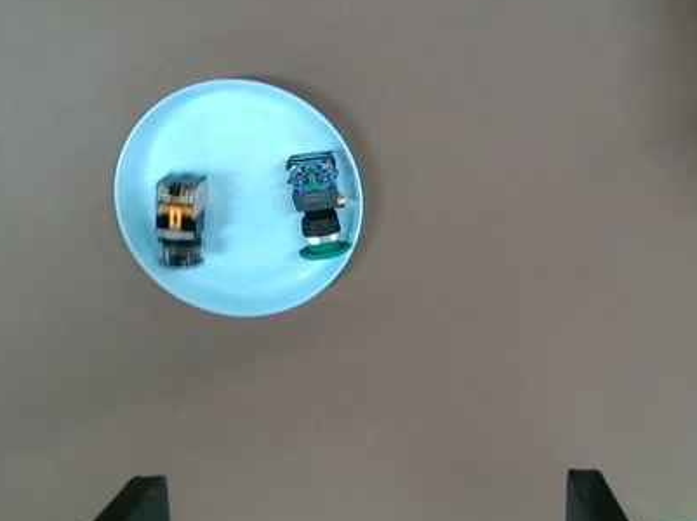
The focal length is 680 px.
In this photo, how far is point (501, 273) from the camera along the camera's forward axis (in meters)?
0.548

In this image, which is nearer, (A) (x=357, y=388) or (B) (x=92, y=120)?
(B) (x=92, y=120)

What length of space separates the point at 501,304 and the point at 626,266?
109 millimetres

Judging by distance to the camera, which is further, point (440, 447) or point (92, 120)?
point (440, 447)

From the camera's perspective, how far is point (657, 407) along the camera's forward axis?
0.589 meters

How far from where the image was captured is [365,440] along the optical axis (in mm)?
608

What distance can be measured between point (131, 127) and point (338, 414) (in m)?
0.292

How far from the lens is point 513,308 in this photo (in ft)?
1.833

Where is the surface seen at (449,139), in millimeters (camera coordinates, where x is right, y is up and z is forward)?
(78, 93, 511)

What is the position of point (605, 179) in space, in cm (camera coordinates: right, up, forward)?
(20.5, 6.4, 51.7)

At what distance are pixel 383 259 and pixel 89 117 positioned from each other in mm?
247

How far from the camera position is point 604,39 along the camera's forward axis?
0.479 m

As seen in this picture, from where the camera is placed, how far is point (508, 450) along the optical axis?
60.8 centimetres

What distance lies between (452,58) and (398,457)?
1.156 feet

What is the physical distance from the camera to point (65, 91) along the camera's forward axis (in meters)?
0.509

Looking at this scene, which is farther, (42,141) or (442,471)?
(442,471)

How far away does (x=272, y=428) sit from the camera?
606 mm

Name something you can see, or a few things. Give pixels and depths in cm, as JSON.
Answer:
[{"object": "orange switch", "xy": [178, 219], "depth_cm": 50.5}, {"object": "light blue plate", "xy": [235, 120], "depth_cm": 51.0}]
